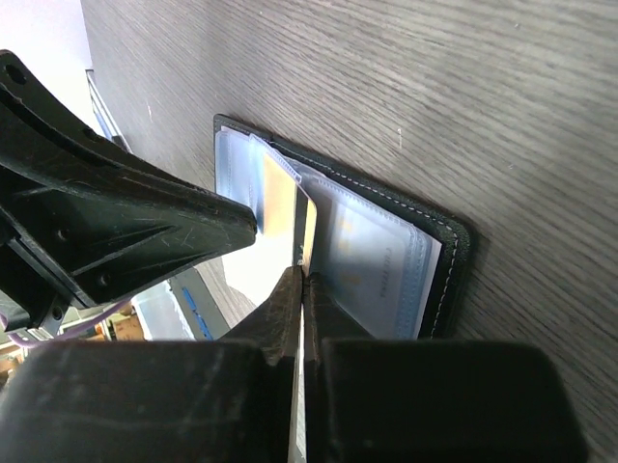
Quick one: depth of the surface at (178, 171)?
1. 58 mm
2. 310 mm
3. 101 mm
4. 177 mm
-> 2
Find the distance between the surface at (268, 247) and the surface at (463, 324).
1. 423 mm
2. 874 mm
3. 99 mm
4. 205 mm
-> 3
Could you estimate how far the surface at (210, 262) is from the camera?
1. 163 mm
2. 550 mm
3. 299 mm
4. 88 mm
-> 3
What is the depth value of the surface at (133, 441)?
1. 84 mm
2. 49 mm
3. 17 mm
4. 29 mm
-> 4
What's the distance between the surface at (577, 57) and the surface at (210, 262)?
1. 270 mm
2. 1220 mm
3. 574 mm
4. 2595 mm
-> 1
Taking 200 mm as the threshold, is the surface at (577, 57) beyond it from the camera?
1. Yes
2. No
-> 2
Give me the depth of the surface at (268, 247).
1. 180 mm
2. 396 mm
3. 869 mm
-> 1
